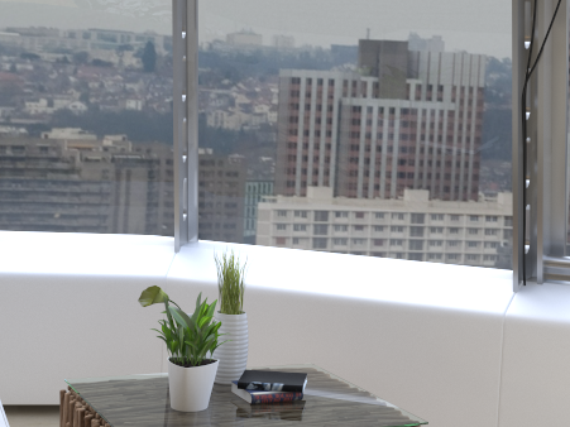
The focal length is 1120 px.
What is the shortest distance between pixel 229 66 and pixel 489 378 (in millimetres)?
1856

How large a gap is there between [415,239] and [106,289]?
139 centimetres

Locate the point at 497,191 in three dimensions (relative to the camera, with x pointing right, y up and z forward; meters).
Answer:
(0.93, 0.10, 4.85)

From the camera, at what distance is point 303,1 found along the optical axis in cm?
492

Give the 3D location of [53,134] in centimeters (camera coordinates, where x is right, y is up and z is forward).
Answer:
(-108, 37, 532)

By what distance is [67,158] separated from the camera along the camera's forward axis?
212 inches

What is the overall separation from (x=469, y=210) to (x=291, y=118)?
3.02 feet

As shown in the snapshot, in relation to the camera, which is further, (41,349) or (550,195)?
(41,349)

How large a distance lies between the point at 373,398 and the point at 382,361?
797 mm

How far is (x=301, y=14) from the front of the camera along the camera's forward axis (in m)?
4.94

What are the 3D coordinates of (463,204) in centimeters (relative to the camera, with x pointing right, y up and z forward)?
(79, 4, 494)

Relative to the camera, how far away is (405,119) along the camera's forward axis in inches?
193

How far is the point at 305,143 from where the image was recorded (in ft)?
16.9

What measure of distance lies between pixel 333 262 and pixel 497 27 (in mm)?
1284

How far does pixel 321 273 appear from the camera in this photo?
16.3 ft

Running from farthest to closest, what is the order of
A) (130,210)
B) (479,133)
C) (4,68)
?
(130,210) > (4,68) > (479,133)

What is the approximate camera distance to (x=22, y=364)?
16.5 feet

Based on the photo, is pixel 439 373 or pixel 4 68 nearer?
pixel 439 373

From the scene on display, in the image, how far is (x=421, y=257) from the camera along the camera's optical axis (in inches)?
201

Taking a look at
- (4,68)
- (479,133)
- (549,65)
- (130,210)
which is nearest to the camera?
(549,65)

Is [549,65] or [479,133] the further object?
[479,133]

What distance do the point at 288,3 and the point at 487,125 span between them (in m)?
1.03

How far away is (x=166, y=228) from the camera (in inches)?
219
